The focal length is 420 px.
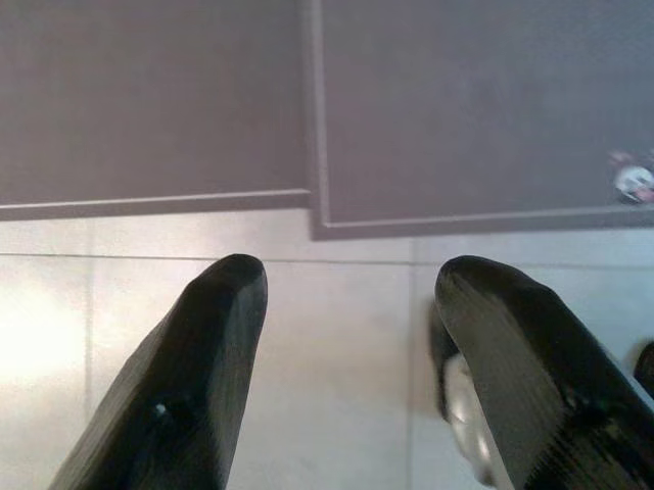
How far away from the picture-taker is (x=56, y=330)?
783mm

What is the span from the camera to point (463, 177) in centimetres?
64.0

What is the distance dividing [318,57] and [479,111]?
278 millimetres

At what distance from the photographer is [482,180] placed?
63.4 centimetres

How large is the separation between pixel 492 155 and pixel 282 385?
50.1 centimetres

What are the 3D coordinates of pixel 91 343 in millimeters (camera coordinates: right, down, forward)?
(-447, 184, 763)

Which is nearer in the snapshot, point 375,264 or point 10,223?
point 375,264

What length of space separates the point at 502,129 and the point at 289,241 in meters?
0.379

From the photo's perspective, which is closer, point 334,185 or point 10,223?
point 334,185

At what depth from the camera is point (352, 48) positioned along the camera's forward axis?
26.52 inches

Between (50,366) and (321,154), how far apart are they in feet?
2.155

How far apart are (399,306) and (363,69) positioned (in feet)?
1.279

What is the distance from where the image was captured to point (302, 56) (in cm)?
69.0

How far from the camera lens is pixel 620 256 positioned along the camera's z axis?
0.600 m

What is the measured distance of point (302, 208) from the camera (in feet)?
2.253

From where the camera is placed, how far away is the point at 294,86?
692 millimetres

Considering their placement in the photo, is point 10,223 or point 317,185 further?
point 10,223

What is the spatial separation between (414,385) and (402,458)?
120 mm

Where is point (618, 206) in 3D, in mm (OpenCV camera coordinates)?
(421, -57, 596)

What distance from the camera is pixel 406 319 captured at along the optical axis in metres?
0.656

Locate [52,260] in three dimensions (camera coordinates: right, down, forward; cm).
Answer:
(-53.9, 3.0, 79.1)
